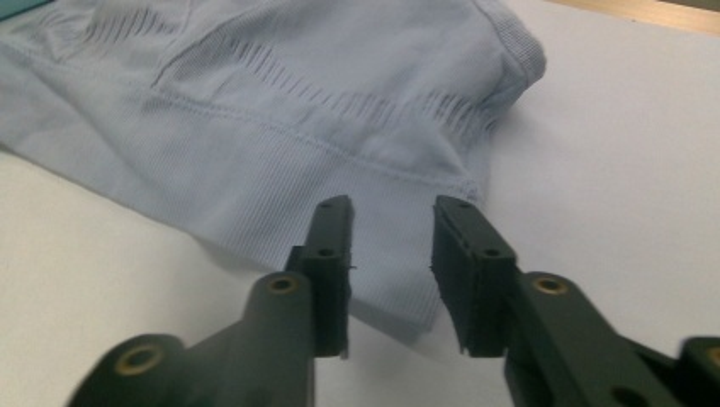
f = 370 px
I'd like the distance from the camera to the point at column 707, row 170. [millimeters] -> 175
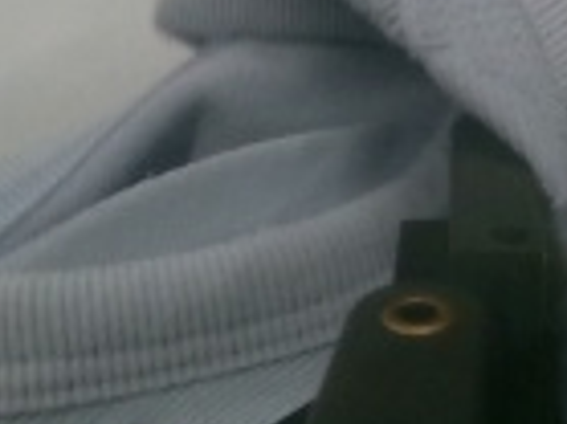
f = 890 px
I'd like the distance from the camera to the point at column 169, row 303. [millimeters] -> 99
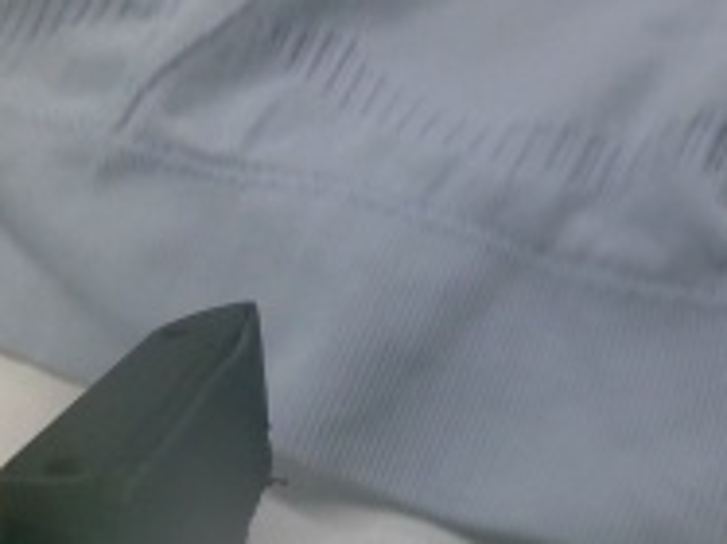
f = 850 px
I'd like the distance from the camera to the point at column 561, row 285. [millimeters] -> 167
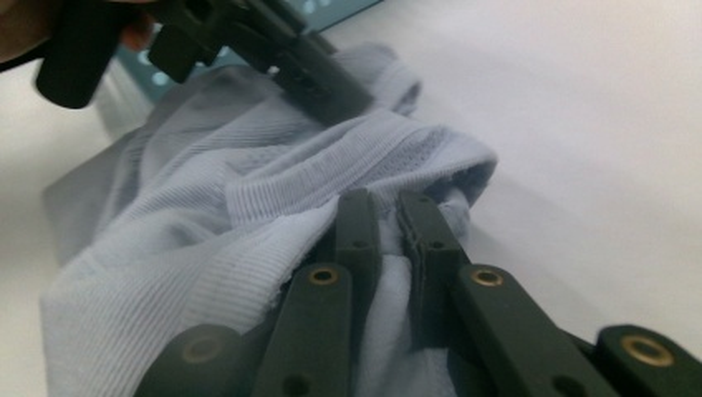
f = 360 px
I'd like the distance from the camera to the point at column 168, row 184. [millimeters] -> 147
